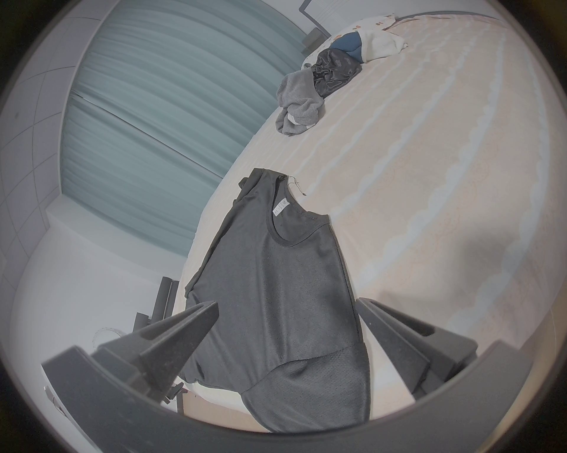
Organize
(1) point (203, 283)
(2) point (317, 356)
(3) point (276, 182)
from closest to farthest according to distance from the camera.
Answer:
1. (2) point (317, 356)
2. (3) point (276, 182)
3. (1) point (203, 283)

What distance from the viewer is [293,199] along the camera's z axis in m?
0.253

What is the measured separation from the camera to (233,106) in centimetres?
111.9

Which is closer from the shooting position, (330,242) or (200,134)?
(330,242)

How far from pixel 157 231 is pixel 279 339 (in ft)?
8.336

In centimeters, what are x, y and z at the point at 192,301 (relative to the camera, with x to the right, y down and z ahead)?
(-31.3, 26.3, 45.6)

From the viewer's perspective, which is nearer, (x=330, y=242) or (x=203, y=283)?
(x=330, y=242)

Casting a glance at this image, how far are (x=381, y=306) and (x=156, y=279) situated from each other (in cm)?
271.8

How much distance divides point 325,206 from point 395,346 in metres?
0.169

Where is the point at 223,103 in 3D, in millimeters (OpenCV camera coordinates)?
(-526, -1087, 1075)

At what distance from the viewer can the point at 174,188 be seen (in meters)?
1.534

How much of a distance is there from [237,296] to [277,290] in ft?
0.363

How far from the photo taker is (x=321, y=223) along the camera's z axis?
0.606ft

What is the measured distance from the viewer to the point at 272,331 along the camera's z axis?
0.553ft

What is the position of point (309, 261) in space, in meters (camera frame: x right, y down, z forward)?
(0.031, 0.041, 0.175)

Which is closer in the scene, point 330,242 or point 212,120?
point 330,242

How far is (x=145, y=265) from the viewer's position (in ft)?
5.863

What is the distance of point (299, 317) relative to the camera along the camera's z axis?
0.150m

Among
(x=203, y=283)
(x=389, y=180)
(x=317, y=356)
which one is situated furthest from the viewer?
(x=203, y=283)

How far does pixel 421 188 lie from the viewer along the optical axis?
109 millimetres

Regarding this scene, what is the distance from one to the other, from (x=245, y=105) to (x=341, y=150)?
1401 mm

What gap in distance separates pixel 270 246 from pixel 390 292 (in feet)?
0.602

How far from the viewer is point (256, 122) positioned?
49.89 inches
